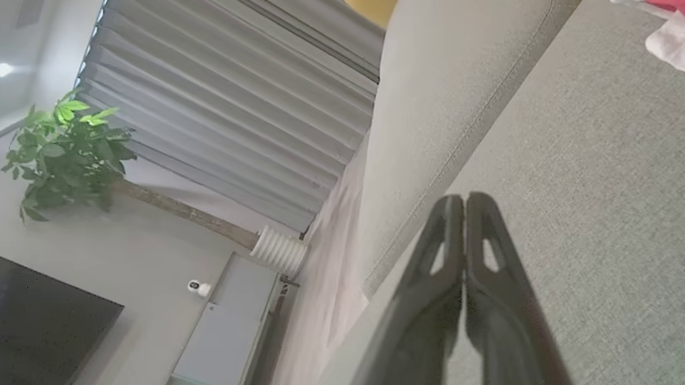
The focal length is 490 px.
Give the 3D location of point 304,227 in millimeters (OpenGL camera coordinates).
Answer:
(-315, -311, -4638)

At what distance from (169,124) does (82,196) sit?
0.942 m

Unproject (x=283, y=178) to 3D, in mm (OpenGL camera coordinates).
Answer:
(-477, 123, -4438)

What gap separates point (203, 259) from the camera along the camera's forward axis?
3.800 m

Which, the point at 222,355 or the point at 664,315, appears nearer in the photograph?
the point at 664,315

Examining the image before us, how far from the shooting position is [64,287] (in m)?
3.098

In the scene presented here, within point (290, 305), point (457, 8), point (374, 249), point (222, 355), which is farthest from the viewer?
point (290, 305)

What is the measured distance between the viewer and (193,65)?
160.27 inches

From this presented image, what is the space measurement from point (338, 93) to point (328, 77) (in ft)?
0.482

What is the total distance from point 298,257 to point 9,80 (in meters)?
2.356

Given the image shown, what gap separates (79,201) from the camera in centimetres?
368.5

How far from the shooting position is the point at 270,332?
357.7cm

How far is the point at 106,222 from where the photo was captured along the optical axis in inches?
145.51

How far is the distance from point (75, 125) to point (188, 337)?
5.444 ft

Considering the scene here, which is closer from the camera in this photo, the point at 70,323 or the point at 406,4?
the point at 406,4

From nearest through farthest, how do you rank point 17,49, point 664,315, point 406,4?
point 664,315 → point 406,4 → point 17,49

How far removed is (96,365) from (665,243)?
3159mm

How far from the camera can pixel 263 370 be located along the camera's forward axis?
10.466 ft

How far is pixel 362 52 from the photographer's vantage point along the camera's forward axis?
3860 mm

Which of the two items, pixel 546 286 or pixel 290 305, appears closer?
pixel 546 286

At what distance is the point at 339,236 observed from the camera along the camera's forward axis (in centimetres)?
306.4

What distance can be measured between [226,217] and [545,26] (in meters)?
3.890

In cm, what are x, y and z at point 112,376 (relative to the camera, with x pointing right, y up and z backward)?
(-115.1, -94.4, -287.8)
